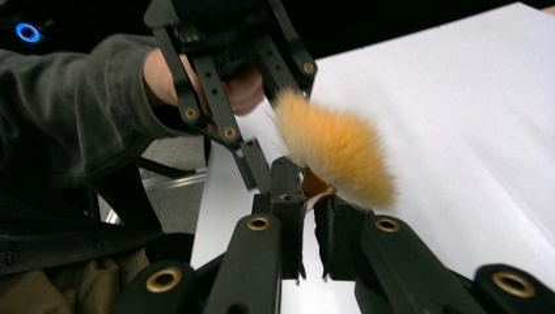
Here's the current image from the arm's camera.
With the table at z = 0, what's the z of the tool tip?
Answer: approximately 0.15 meters
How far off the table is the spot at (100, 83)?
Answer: approximately 0.15 meters
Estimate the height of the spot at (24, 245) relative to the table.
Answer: approximately 0.04 meters
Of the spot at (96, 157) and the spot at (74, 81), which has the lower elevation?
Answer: the spot at (96, 157)
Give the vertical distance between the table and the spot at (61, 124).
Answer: approximately 0.12 meters
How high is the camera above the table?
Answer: approximately 0.23 meters
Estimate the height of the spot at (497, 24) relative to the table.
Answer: approximately 0.00 meters
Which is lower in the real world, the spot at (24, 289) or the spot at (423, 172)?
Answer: the spot at (423, 172)
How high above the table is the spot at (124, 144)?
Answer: approximately 0.09 meters
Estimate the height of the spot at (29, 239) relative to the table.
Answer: approximately 0.04 meters
